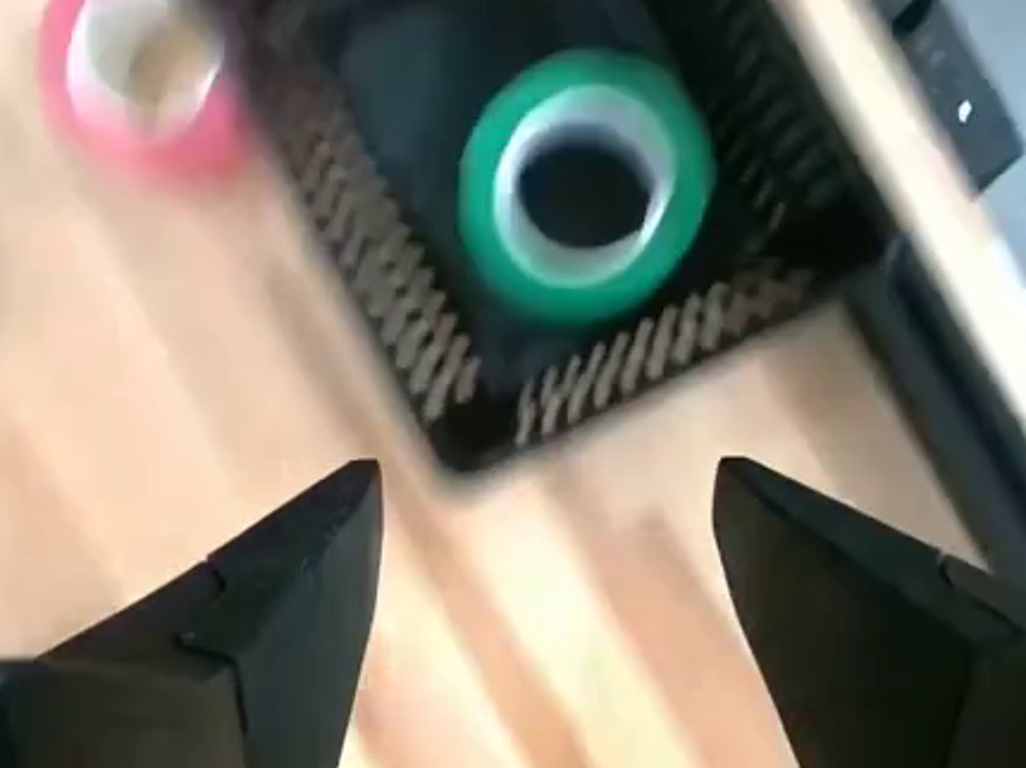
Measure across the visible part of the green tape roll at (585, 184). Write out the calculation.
Physical size ≈ 6.3 cm
Edge pixels: (496, 97), (670, 271)
Size in the image = √((670 - 496)² + (271 - 97)²) = 246 px
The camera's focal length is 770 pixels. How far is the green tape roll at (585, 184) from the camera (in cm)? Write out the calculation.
Distance = focal length × physical size / size in the image = 770 × 6.3 / 246 = 19.7 cm
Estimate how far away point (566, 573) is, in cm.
22.9
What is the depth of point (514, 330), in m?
0.204
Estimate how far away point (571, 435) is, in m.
0.175
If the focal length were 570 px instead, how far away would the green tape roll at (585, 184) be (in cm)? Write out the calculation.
Distance = focal length × physical size / size in the image = 570 × 6.3 / 246 = 14.6 cm
